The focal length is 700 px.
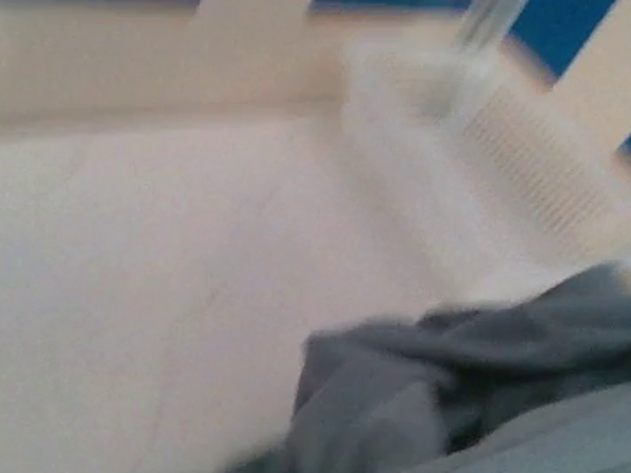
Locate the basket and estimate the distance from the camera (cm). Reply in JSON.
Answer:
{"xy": [501, 161], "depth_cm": 87.5}

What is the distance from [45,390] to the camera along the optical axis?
18.11 inches

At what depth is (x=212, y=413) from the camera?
1.623 feet

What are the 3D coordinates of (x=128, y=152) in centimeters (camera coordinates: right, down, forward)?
(-17.2, -7.6, 65.5)

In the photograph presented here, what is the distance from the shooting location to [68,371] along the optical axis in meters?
0.477

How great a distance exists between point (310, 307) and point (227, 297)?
7.5 centimetres

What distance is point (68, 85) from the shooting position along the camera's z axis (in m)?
0.622

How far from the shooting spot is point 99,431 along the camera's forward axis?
0.454 meters

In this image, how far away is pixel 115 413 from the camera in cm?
46.7

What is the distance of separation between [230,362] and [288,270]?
12.3cm

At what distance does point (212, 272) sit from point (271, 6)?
271 mm

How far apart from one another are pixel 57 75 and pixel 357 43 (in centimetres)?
30.7

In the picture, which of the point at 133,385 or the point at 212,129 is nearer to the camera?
the point at 133,385

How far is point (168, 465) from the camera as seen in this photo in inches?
17.93

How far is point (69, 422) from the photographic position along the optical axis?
0.452m

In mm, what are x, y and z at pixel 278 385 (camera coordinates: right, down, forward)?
(-29, 116, 534)

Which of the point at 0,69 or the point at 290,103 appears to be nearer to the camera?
the point at 0,69

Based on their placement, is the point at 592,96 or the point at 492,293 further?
the point at 592,96

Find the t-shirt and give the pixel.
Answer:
[536,408]
